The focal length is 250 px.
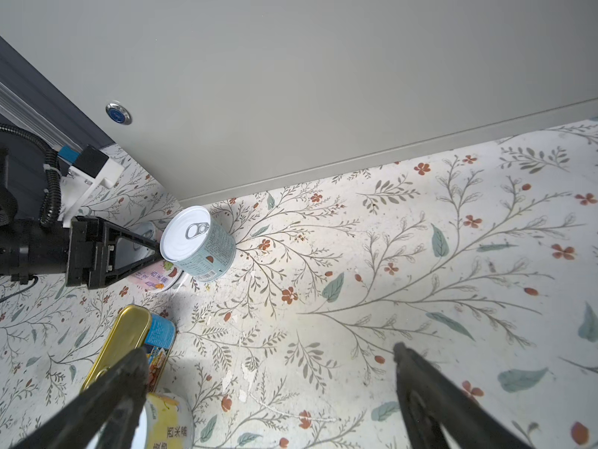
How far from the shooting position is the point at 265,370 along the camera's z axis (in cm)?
25.1

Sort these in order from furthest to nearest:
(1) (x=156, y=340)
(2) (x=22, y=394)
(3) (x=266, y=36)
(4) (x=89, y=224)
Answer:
(2) (x=22, y=394), (1) (x=156, y=340), (4) (x=89, y=224), (3) (x=266, y=36)

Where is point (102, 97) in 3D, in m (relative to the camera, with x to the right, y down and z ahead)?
(-0.218, -0.133, 0.255)

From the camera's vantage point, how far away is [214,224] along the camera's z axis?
30.0 centimetres

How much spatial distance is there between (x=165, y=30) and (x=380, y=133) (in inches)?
9.26

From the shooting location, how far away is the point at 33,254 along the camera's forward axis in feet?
0.75

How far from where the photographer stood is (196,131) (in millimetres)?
292

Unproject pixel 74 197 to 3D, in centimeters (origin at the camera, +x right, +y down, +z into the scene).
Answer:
(-26.2, -2.9, 26.6)

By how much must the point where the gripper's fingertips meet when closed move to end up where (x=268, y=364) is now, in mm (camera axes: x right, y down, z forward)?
(-21, 83, 159)

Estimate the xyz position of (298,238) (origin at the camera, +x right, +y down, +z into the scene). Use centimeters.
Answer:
(-0.4, 1.6, 31.7)

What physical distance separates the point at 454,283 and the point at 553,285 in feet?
0.21

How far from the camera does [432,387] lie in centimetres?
7.8

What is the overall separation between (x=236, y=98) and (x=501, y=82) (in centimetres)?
25.2

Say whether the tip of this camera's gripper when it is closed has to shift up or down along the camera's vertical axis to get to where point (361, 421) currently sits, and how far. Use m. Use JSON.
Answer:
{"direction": "down", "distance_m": 0.099}

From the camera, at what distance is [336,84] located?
249 mm

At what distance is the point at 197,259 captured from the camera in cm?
28.7

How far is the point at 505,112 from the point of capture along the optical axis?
0.904 ft

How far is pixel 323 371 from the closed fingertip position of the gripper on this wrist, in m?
0.16

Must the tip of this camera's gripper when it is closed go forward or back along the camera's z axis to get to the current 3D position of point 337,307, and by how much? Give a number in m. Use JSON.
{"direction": "forward", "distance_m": 0.166}

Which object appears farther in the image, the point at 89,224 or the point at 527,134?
the point at 527,134

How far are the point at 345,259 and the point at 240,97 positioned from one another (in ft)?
0.65

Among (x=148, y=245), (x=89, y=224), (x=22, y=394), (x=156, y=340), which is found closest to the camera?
(x=89, y=224)

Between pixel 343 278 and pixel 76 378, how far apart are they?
0.38 m

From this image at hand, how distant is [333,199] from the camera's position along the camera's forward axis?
12.98 inches

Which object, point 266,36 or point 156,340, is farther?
point 156,340

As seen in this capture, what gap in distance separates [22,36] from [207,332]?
1.098 ft
